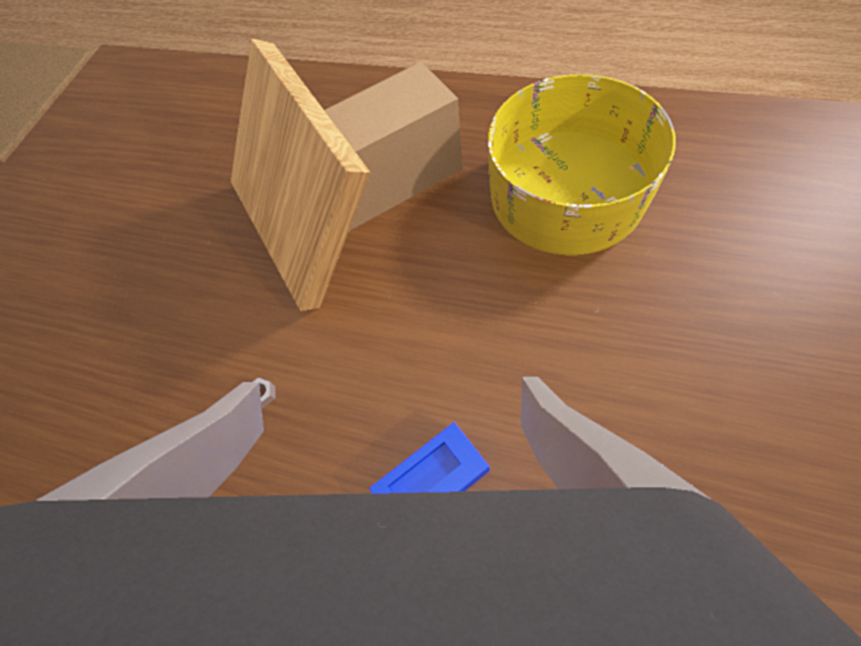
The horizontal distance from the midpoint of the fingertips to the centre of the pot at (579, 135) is 23.4 centimetres.
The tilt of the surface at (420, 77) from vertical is 90 degrees.
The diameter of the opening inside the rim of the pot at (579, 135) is 11.9 centimetres.
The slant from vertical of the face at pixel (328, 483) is 90 degrees.
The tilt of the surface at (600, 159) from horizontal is 0 degrees.
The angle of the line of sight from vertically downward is 27 degrees.
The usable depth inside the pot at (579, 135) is 4.9 centimetres.
